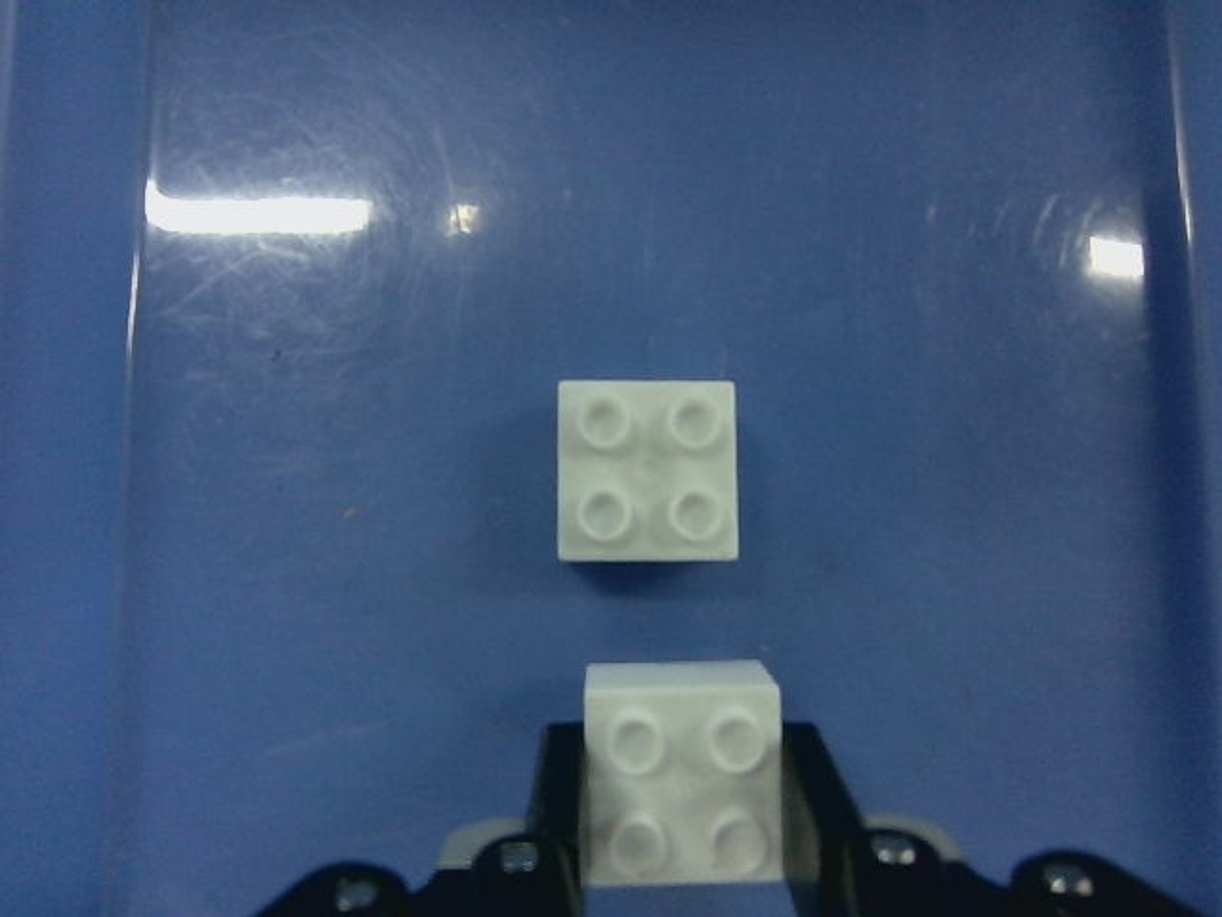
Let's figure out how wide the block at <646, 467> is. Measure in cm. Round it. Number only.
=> 3
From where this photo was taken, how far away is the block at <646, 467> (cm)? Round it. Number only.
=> 16
